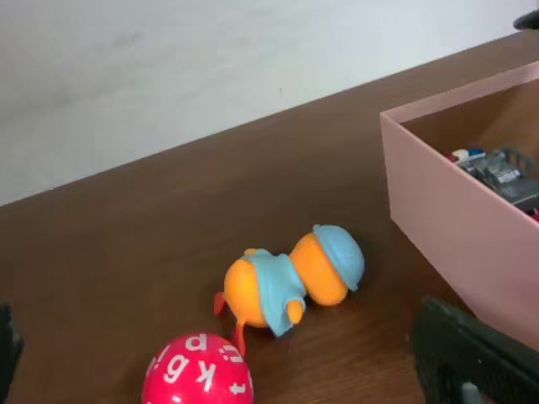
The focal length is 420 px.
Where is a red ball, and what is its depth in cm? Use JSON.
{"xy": [198, 372], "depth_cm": 21.3}
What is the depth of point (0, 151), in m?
0.60
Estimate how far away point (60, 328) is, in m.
0.36
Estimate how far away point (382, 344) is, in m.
0.26
